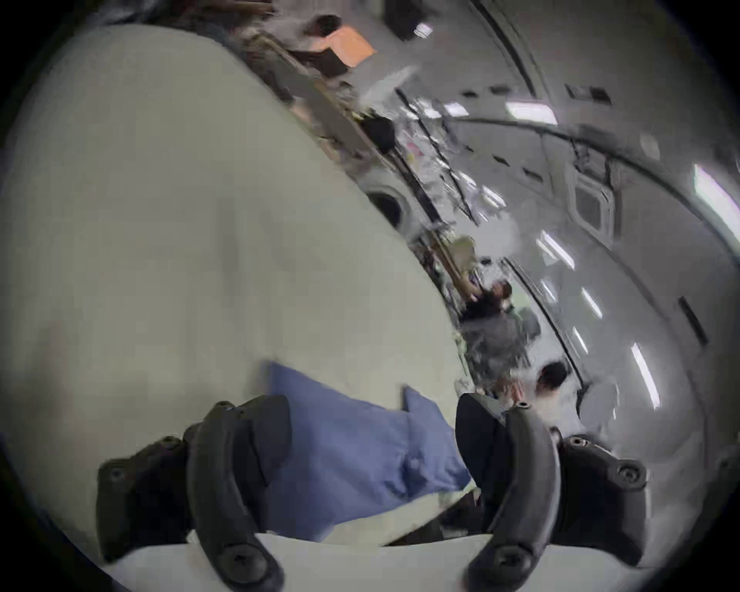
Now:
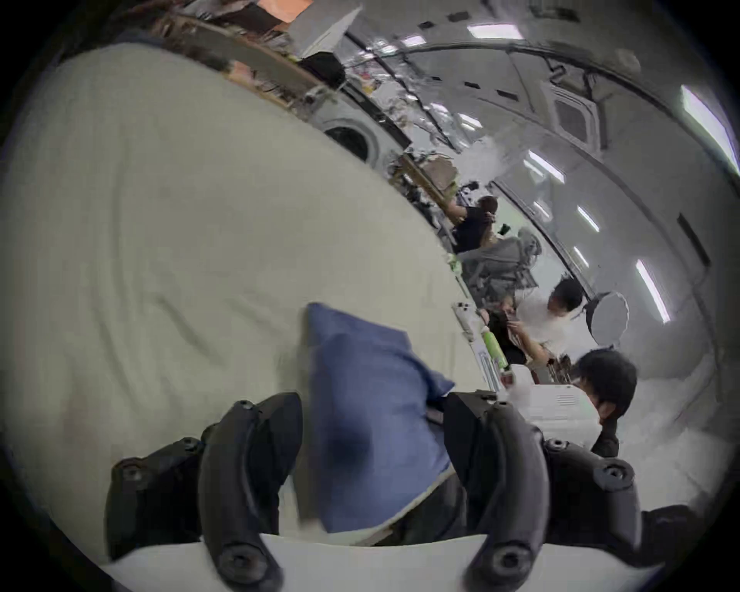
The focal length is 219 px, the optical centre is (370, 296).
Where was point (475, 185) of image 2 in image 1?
[488, 261]
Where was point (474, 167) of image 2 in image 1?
[489, 242]
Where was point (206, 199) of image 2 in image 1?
[308, 274]
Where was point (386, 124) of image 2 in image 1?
[422, 198]
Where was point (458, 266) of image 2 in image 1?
[462, 344]
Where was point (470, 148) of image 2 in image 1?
[488, 222]
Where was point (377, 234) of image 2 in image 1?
[407, 313]
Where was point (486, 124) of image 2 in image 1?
[507, 201]
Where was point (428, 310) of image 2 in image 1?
[436, 382]
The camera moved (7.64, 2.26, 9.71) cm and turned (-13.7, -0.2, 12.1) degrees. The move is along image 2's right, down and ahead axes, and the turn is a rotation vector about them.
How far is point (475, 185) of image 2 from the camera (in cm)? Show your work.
Match in image 1: (488, 261)
Lens distortion: too large to triangulate
Depth by eye ~ 386.2 cm
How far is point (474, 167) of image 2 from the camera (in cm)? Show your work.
Match in image 1: (489, 242)
Lens distortion: too large to triangulate
Depth by eye ~ 548.3 cm
